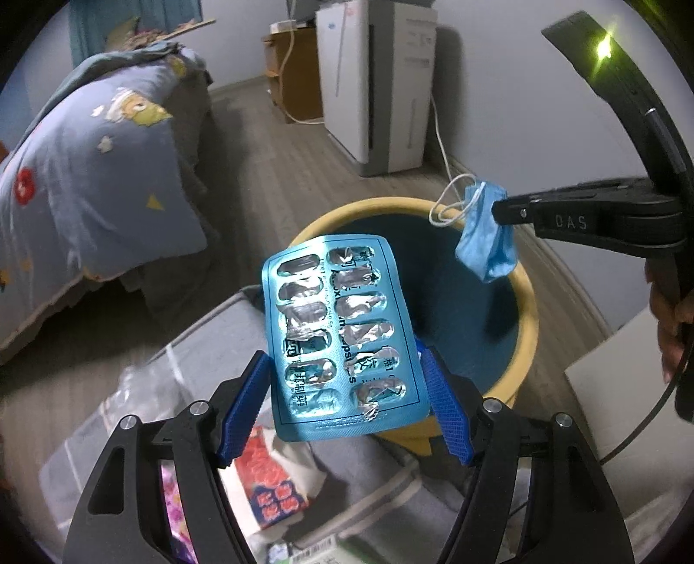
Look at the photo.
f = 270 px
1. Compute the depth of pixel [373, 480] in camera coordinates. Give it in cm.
16.7 centimetres.
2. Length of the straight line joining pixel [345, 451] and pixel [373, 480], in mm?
33 millimetres.
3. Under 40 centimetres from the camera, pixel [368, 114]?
Nope.
